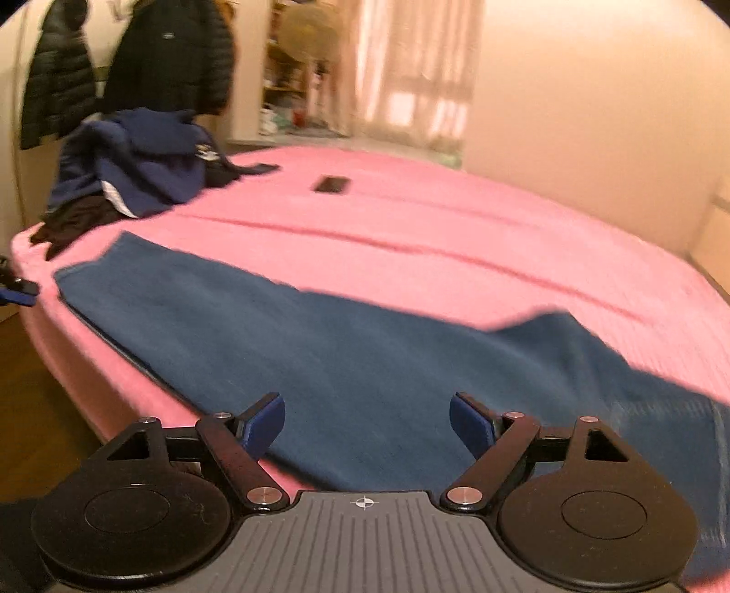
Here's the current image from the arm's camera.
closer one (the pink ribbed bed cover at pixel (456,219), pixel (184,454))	pixel (184,454)
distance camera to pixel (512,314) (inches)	15.8
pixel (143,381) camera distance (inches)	9.4
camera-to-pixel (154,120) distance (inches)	24.4
